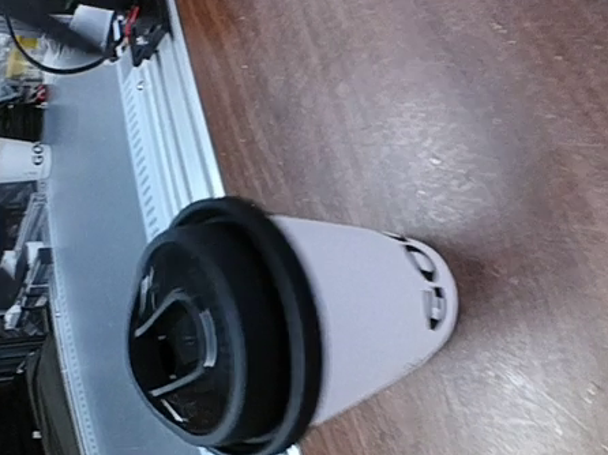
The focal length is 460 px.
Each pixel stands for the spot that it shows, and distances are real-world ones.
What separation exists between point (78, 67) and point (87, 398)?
1.598 ft

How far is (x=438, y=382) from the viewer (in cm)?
20.6

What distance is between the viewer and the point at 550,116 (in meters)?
0.17

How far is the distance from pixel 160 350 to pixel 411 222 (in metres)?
0.13

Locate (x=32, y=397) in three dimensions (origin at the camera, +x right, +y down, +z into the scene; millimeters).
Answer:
(-621, 388, 884)

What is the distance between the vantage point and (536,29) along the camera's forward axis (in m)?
0.17

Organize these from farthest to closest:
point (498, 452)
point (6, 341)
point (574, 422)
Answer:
point (6, 341)
point (498, 452)
point (574, 422)

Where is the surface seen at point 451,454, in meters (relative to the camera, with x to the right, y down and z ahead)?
(0.073, 0.108, 0.197)

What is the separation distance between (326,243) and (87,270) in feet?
1.66

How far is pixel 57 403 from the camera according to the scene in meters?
0.74

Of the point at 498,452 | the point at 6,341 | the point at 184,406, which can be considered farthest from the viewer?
the point at 6,341

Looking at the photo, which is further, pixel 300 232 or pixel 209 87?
pixel 209 87

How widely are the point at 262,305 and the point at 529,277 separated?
119 mm

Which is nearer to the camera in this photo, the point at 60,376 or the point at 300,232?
the point at 300,232

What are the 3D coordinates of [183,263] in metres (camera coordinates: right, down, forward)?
(-0.035, 0.010, 0.131)

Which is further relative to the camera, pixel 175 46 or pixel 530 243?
pixel 175 46

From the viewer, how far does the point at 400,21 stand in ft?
0.72

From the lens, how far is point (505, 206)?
0.18 m

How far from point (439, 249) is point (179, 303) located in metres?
0.13

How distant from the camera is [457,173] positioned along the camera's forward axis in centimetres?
20.1

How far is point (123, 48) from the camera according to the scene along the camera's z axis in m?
0.47

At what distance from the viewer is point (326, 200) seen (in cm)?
25.9

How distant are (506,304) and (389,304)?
0.07m
